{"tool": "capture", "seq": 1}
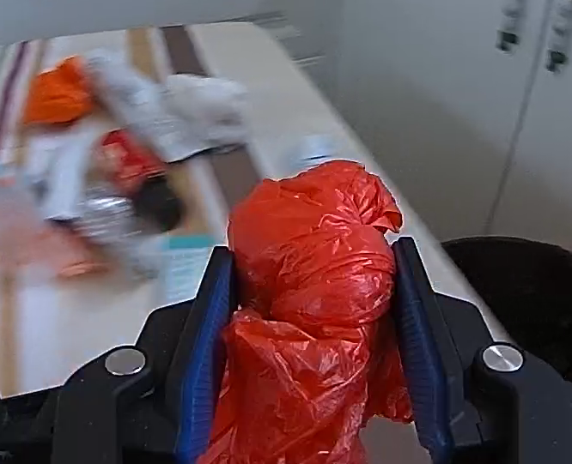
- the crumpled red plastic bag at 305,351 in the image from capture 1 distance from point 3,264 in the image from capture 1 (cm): 19.6
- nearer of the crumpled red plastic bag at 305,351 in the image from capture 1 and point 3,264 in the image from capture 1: crumpled red plastic bag at 305,351 in the image from capture 1
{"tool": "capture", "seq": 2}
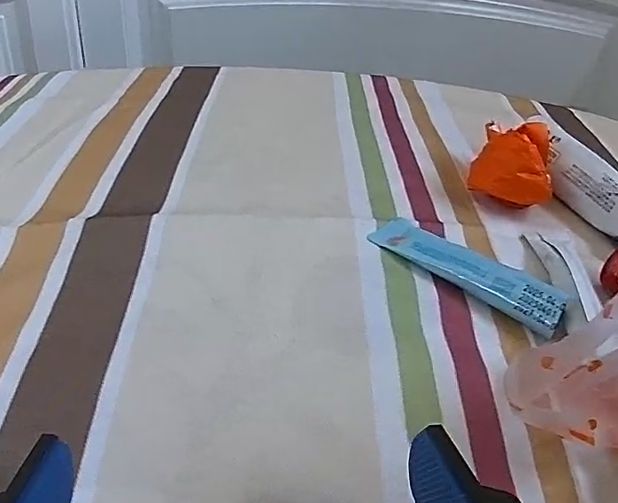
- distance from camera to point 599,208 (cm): 24.9
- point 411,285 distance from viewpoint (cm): 20.9
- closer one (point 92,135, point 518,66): point 92,135
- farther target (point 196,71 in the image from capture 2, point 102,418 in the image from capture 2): point 196,71 in the image from capture 2
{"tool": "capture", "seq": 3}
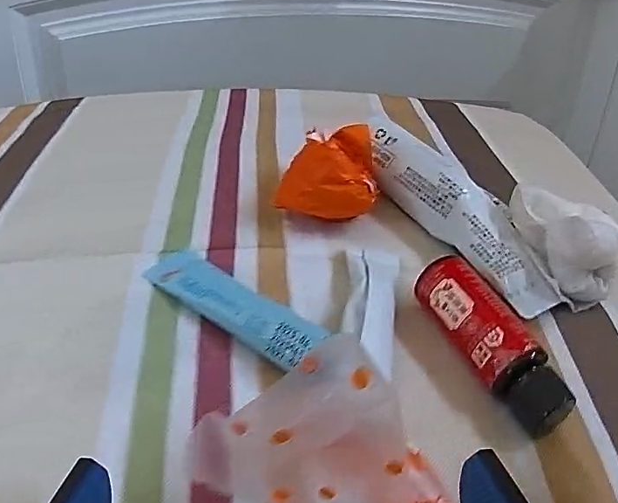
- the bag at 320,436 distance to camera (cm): 11.6
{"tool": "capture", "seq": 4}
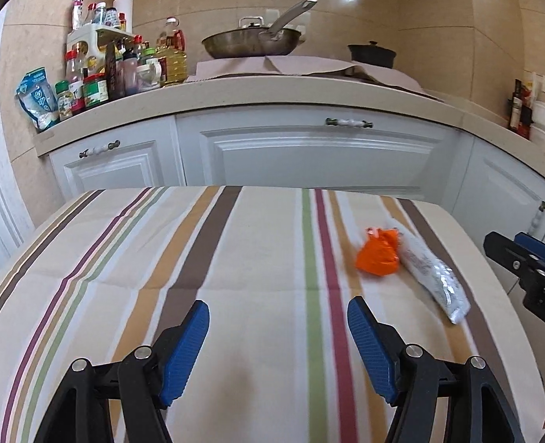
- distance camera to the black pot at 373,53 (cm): 63.5
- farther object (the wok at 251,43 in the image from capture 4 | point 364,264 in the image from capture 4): wok at 251,43 in the image from capture 4
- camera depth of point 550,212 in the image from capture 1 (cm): 65.2
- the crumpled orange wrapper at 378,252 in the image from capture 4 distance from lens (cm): 20.5
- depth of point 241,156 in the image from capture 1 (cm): 30.9
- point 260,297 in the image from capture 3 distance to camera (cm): 18.7
